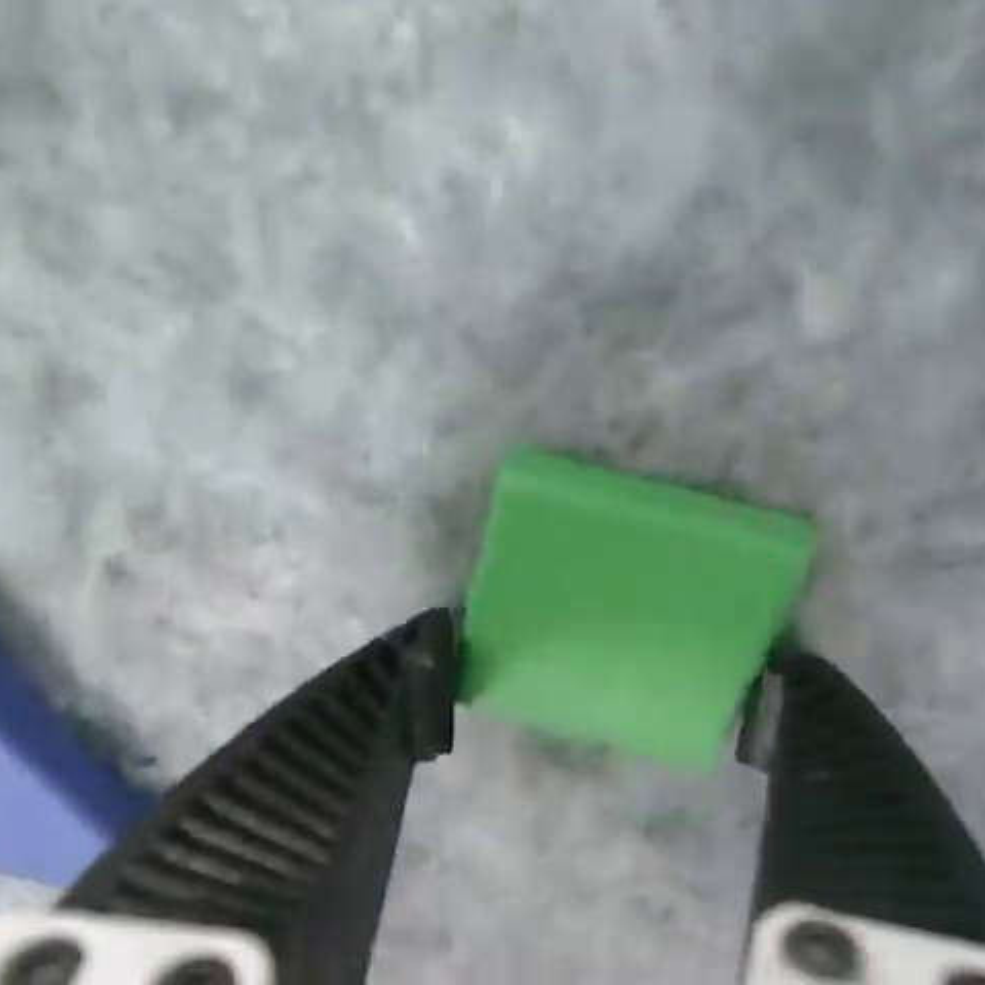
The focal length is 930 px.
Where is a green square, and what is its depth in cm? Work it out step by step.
Position in the image: (631, 596)
Edges: (475, 576), (768, 648)
Size in pixels = √((768 − 475)² + (648 − 576)²) = 302 px
True size ≈ 3.6 cm
Distance from the camera = focal length × true size ÷ size in pixels = 930 × 3.6 ÷ 302 = 11.1 cm
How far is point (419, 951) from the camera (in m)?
0.151
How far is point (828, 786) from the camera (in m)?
0.092
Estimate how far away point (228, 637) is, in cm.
12.3
